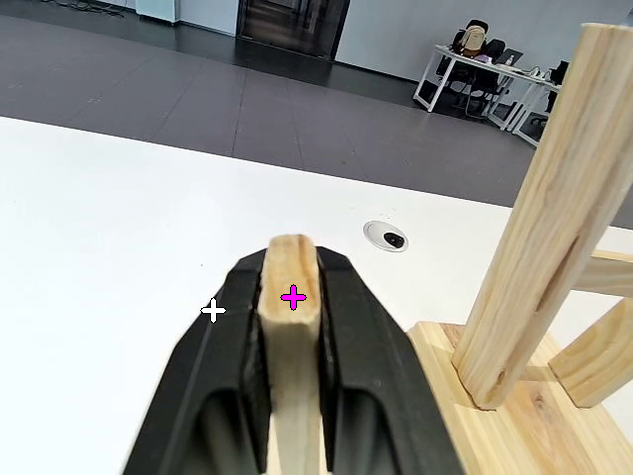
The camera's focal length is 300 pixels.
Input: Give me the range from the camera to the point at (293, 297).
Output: 6.8 centimetres
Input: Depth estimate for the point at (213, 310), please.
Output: 6.6 centimetres
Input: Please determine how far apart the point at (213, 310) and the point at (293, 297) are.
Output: 1.8 centimetres
